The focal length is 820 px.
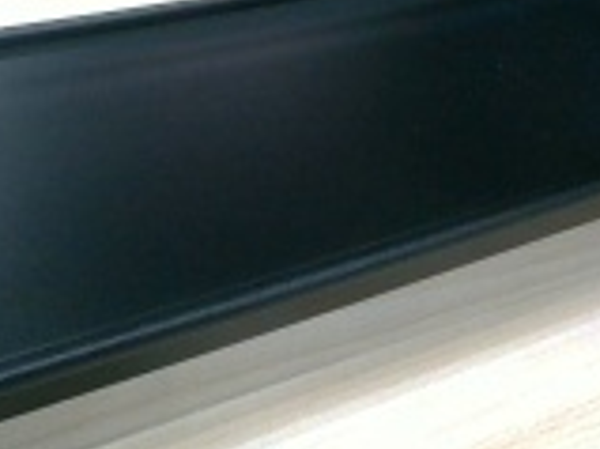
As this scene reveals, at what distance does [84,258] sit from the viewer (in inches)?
9.34

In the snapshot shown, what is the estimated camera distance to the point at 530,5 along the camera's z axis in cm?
45.1

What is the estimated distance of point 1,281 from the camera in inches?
8.86

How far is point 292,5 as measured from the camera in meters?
0.435

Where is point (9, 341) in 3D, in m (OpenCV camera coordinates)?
(-0.074, 0.030, 0.206)

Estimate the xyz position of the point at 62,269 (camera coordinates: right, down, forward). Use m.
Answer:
(-0.069, 0.013, 0.232)

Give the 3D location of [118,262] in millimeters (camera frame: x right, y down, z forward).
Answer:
(-53, 11, 236)

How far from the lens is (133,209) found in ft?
0.852

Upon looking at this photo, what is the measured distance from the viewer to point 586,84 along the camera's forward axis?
1.189 feet

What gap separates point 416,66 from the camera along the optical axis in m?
0.375

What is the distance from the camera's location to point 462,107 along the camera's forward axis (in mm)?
337

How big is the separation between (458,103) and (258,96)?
0.082 meters

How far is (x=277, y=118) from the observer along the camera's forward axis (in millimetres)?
321

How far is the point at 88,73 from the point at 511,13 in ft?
0.743
